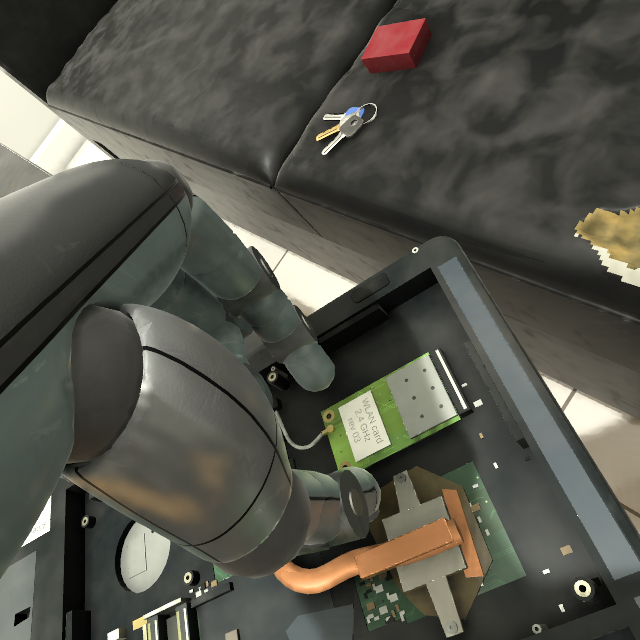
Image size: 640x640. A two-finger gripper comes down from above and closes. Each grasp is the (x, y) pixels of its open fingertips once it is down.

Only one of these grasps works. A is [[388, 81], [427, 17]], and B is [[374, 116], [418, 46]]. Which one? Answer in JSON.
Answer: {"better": "A", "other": "finger_hits_object"}

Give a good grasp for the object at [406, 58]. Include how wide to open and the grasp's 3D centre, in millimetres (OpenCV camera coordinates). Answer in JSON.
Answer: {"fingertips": [[370, 85], [408, 19]], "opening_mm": 85, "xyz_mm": [71, -272, 546]}

